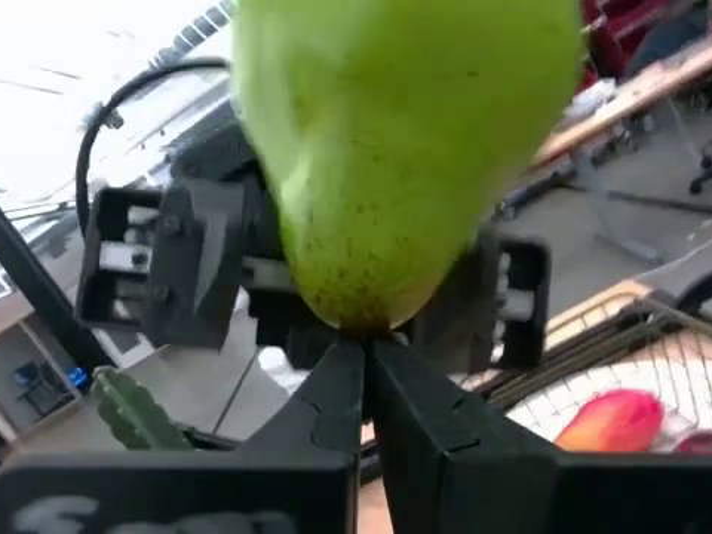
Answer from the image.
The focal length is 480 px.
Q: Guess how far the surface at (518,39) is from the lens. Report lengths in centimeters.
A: Looks like 8 cm.
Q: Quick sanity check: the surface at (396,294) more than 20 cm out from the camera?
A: no
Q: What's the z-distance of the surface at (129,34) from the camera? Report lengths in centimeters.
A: Roughly 359 cm.
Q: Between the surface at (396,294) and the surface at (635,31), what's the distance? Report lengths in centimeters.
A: approx 464 cm
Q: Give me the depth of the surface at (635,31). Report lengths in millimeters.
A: Looks like 3823 mm.
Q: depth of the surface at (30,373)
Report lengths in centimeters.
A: Roughly 442 cm.
